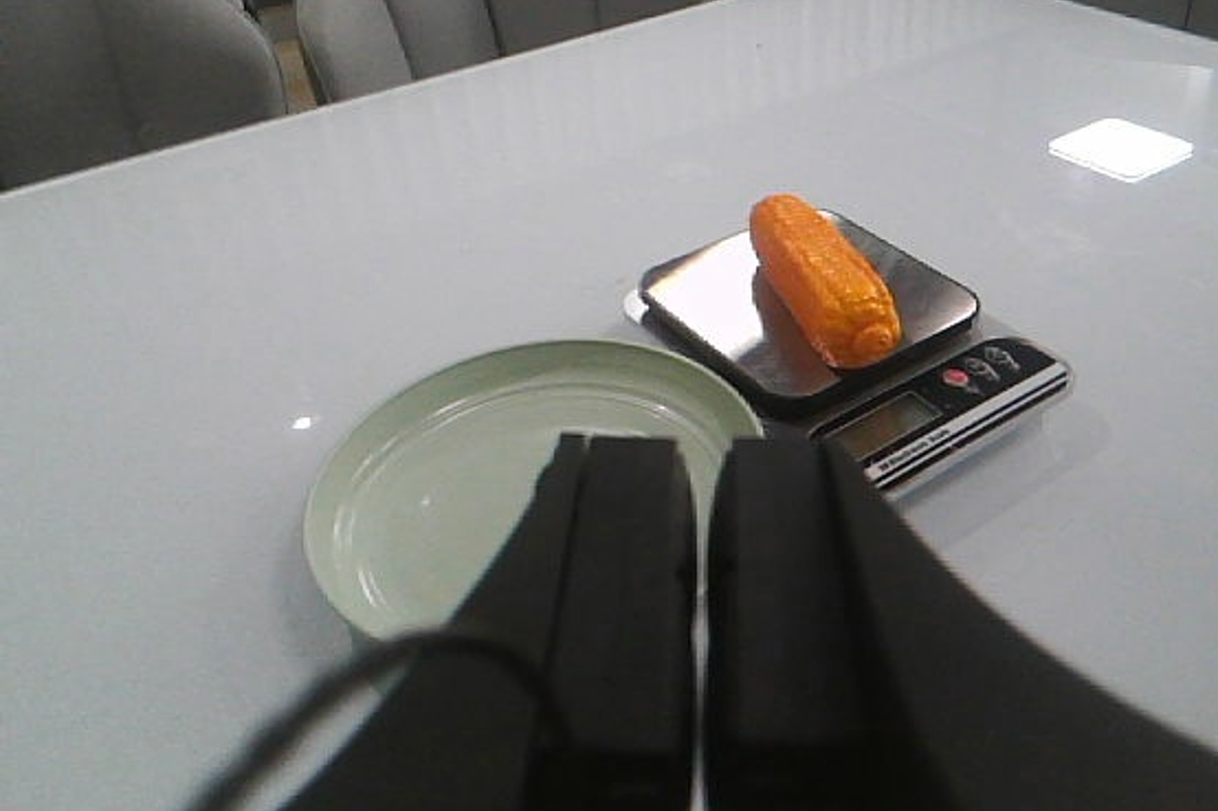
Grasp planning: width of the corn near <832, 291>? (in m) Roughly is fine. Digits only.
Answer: 0.04
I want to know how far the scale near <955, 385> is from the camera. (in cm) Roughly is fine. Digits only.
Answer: 51
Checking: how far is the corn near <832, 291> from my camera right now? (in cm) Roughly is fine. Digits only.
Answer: 49
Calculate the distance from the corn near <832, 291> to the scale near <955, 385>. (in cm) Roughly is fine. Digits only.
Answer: 8
